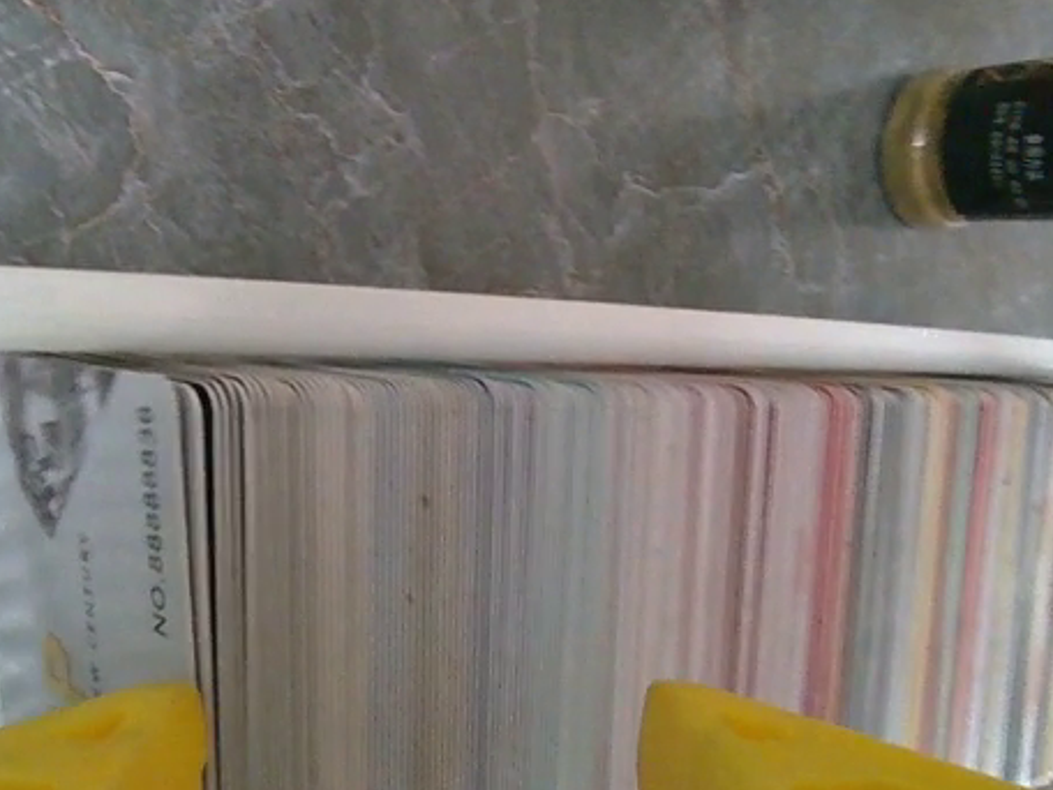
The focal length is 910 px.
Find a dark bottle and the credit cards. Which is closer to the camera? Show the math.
Dark bottle: at (1024, 135), depth ~ 19.5 cm
Credit cards: at (596, 601), depth ~ 11.7 cm
Depths: 11.7 < 19.5
Closer to the camera: credit cards
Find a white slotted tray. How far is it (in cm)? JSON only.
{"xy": [366, 312], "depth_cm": 11.2}
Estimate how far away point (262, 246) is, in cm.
14.7
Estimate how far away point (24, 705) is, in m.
0.123
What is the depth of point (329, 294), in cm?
11.0
